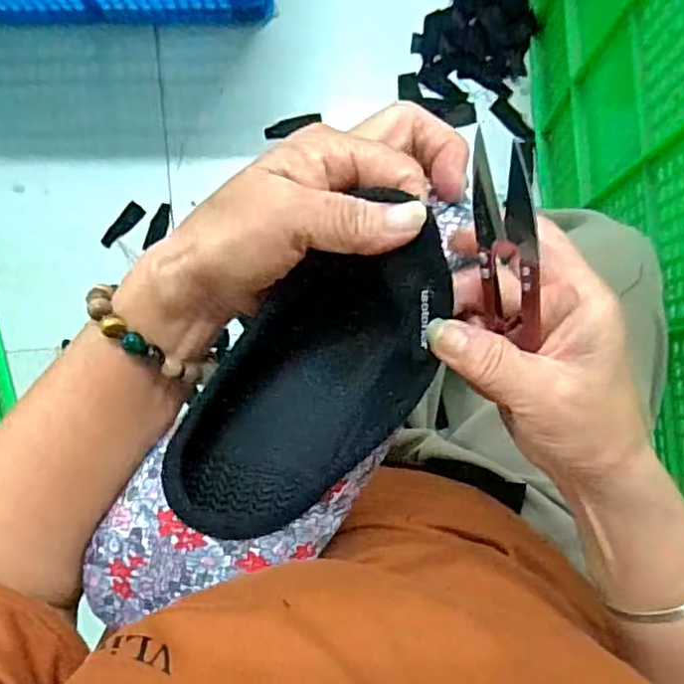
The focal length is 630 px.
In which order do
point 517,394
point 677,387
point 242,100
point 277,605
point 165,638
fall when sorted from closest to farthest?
1. point 165,638
2. point 277,605
3. point 517,394
4. point 677,387
5. point 242,100

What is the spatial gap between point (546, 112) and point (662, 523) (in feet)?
2.545

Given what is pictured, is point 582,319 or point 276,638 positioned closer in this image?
point 276,638

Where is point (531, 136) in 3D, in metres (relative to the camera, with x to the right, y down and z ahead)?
(0.273, -0.288, 0.961)

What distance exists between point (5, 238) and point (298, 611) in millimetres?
858

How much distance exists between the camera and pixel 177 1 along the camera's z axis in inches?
36.32

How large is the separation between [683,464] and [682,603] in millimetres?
341

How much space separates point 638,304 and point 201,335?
0.312m

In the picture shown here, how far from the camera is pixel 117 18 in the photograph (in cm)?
97.7

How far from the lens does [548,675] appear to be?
22.6 centimetres

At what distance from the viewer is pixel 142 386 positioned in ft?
0.946

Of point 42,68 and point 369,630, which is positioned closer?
point 369,630

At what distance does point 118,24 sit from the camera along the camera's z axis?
98.2 cm

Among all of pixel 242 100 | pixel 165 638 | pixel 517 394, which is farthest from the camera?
pixel 242 100

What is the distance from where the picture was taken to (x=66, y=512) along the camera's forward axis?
0.947 feet

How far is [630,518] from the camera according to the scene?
0.875ft

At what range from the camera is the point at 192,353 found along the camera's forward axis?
0.287 meters

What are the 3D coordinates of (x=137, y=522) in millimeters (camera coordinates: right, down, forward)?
(-94, 84, 285)

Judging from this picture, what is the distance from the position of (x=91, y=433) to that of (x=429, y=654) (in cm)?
17.6

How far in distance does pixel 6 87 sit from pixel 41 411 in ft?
2.810

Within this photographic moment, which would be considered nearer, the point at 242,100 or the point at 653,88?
the point at 653,88

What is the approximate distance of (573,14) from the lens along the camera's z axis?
79.8 centimetres

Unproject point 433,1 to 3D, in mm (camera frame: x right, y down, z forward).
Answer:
(130, -468, 965)
